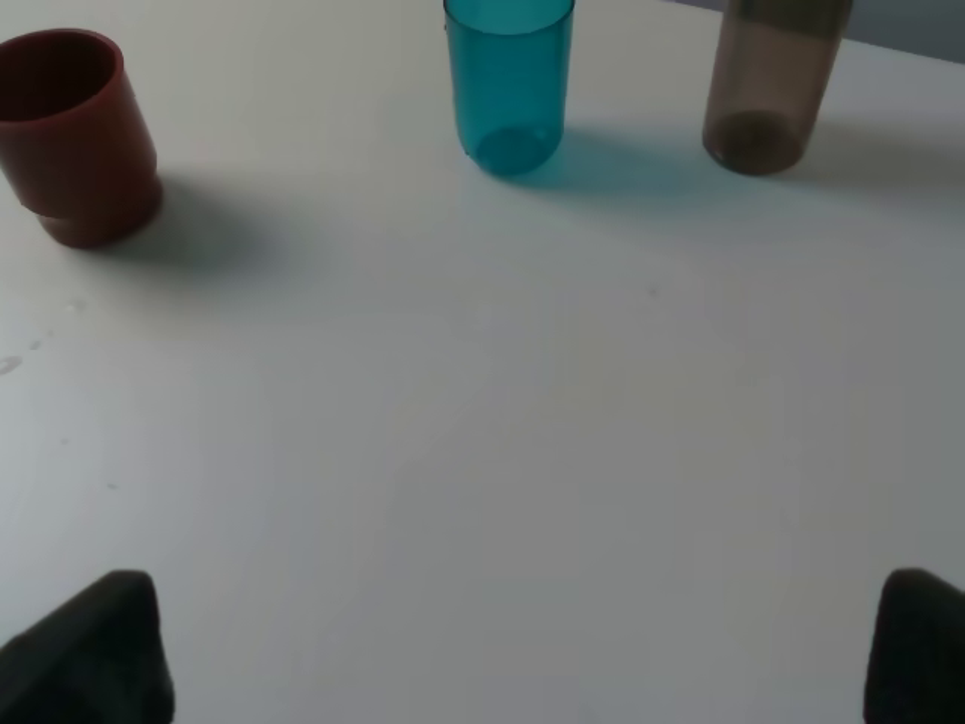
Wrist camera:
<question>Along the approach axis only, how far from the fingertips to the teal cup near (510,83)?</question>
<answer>31.6 cm</answer>
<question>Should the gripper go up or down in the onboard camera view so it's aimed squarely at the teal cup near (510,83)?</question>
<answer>Up</answer>
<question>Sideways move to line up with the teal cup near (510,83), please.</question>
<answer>1.8 cm to the right</answer>
